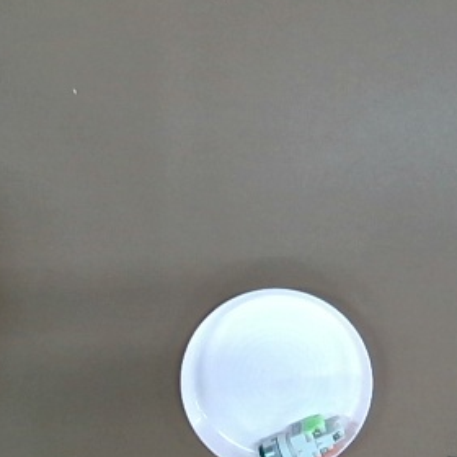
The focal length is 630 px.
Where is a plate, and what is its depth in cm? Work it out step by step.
Location: (275, 358)
Edges: (181, 382), (372, 382)
Size in pixels = 372 - 181 = 191 px
Actual size ≈ 18.4 cm
Depth = focal length × actual size / size in pixels = 630 × 18.4 / 191 = 60.7 cm
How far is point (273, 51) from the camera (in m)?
0.60
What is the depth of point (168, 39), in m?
0.60
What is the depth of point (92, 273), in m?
0.62
